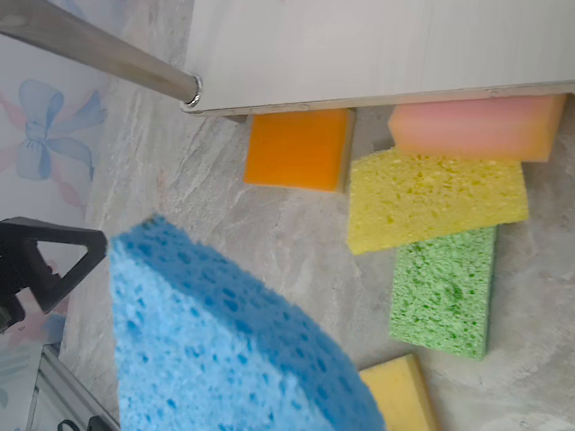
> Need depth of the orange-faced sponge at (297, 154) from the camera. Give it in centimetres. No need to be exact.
39cm.
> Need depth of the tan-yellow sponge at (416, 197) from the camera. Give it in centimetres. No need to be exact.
29cm.
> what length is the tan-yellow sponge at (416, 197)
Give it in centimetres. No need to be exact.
12cm.
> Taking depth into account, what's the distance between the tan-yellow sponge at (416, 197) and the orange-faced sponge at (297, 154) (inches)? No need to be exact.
6in.
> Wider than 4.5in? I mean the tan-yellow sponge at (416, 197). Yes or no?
No.
